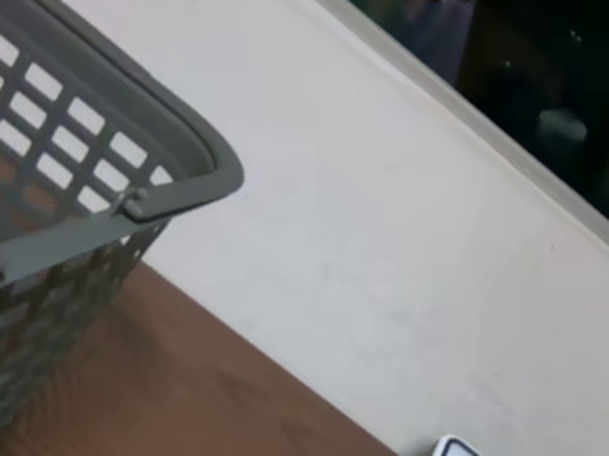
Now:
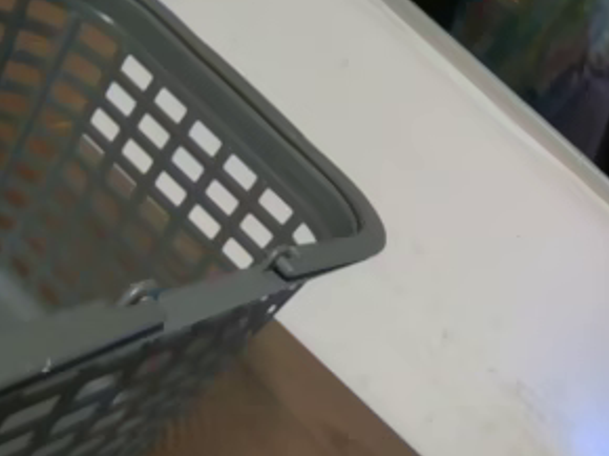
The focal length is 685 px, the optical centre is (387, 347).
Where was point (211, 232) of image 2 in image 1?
[63, 181]
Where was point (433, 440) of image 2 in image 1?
[323, 374]
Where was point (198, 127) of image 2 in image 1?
[34, 69]
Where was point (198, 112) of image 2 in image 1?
[31, 52]
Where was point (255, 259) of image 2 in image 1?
[111, 205]
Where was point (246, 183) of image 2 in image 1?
[94, 128]
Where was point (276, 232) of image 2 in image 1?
[131, 176]
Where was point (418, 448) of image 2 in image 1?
[310, 383]
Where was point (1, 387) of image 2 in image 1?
out of view
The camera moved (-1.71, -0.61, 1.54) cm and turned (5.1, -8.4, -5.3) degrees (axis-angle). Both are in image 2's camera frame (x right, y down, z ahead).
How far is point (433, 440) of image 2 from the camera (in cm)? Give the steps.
Same point in image 1: (323, 374)
Lens distortion: small
With the camera's turn undone = (323, 374) rotated by (-5.1, 8.4, 5.3) degrees = (418, 434)
Parallax in x = 418 - 433 = -15 px
Pixels from centre = 418 - 387 = 31 px
Depth = (focal length * move right - pixels from centre * move ahead) / parallax = (685 * (-1.71) - 31 * 1.54) / (-15) = (-1171.35 - 47.74) / (-15) = -1219.09 / (-15) = 81.3 cm
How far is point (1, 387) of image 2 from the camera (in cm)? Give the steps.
Same point in image 1: out of view, so can't triangulate
Estimated depth ~ 16.9 cm
